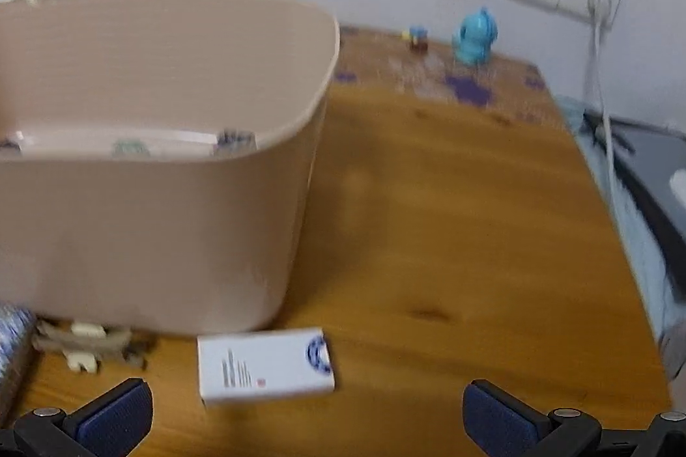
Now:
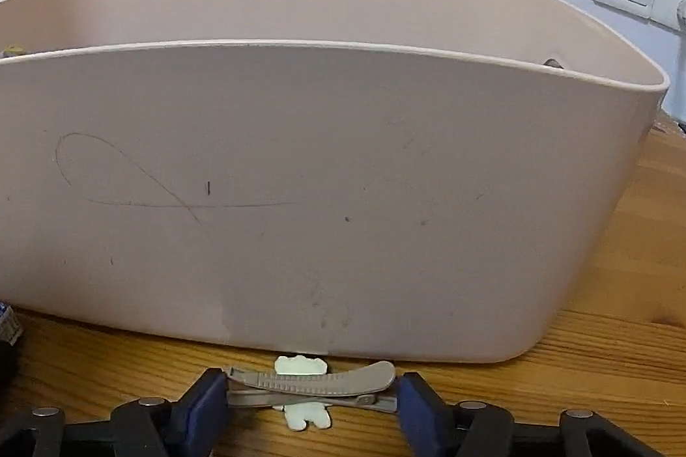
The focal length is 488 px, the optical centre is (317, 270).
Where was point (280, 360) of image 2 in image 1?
[78, 327]
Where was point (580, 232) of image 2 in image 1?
[230, 253]
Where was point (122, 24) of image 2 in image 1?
[18, 55]
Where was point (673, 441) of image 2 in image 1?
[385, 421]
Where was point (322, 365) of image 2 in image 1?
[102, 332]
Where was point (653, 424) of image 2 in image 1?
[367, 404]
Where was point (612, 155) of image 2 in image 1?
[221, 204]
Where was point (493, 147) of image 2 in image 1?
[128, 207]
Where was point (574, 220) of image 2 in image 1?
[215, 246]
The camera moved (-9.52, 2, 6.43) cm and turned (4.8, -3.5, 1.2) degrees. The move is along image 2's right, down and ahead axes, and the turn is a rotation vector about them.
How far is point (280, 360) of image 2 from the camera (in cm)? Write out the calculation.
Same point in image 1: (78, 327)
Lens distortion: too large to triangulate
Depth ~ 16.7 cm
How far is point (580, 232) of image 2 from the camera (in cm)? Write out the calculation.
Same point in image 1: (230, 253)
Lens distortion: too large to triangulate
Depth ~ 12.1 cm
